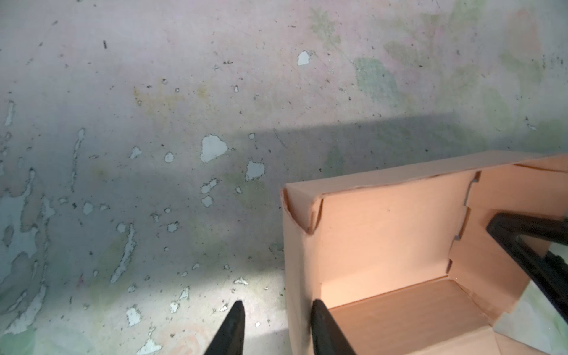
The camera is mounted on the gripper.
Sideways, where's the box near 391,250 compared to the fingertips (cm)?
8.8 centimeters right
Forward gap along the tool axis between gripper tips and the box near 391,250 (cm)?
5.3 centimeters
